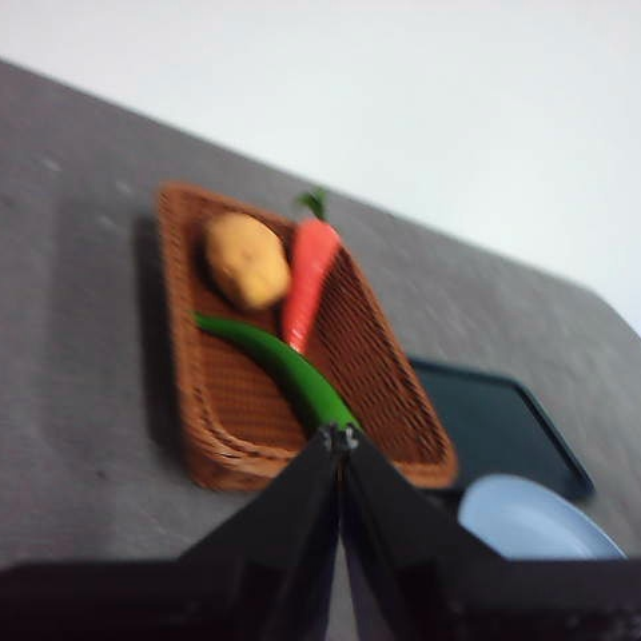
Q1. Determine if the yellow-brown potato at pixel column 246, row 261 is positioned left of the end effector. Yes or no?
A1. Yes

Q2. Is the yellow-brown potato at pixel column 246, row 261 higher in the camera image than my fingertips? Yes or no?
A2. Yes

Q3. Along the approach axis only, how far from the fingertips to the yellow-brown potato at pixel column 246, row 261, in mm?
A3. 345 mm

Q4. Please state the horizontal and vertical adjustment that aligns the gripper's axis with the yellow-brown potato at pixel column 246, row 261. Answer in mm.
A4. Left: 73 mm, down: 50 mm

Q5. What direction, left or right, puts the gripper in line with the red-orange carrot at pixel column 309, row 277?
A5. Left

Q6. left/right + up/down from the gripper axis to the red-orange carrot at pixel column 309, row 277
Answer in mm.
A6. Left: 26 mm, down: 74 mm

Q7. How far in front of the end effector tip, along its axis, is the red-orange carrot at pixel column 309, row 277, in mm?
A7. 383 mm

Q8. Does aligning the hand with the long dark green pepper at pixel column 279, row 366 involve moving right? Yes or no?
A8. No

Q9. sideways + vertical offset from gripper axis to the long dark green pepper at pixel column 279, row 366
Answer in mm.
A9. Left: 44 mm, down: 115 mm

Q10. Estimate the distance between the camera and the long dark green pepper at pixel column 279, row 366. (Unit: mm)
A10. 444 mm

